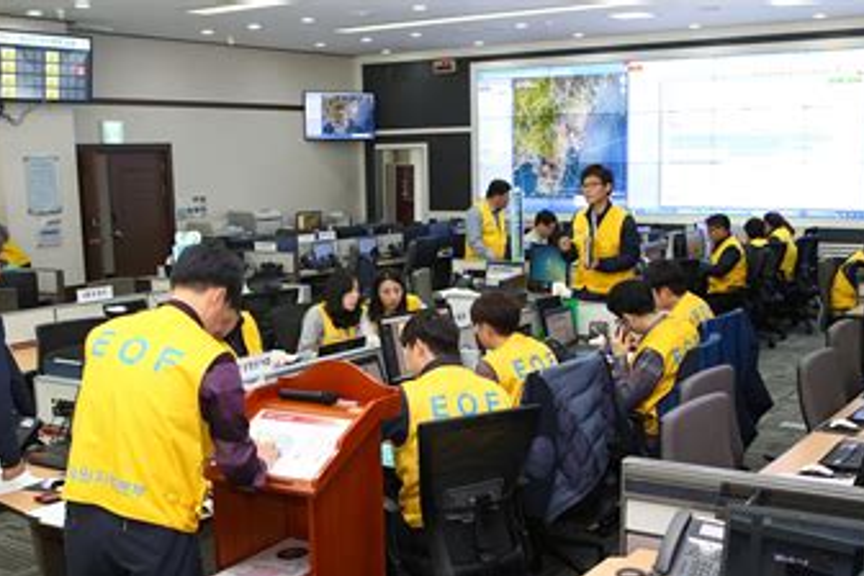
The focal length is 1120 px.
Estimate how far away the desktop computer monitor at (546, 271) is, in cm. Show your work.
Opposite edges: (546, 244), (546, 291)
Real span ≈ 29.7 cm
Span in pixels = 291 - 244 = 47 px
Distance from the camera = focal length × real span / span in pixels = 1120 × 29.7 / 47 = 707.7 cm
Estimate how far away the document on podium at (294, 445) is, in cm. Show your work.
Opposite edges: (249, 426), (350, 426)
Real span ≈ 29.0 cm
Span in pixels = 350 - 249 = 101 px
Distance from the camera = focal length × real span / span in pixels = 1120 × 29.0 / 101 = 321.6 cm
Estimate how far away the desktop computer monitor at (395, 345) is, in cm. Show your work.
Opposite edges: (397, 316), (392, 384)
Real span ≈ 29.5 cm
Span in pixels = √((397 - 392)² + (384 - 316)²) = 68 px
Distance from the camera = focal length × real span / span in pixels = 1120 × 29.5 / 68 = 485.9 cm
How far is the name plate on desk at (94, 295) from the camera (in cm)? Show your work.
Opposite edges: (75, 295), (113, 292)
Real span ≈ 22.5 cm
Span in pixels = √((113 - 75)² + (295 - 292)²) = 38 px
Distance from the camera = focal length × real span / span in pixels = 1120 × 22.5 / 38 = 663.2 cm
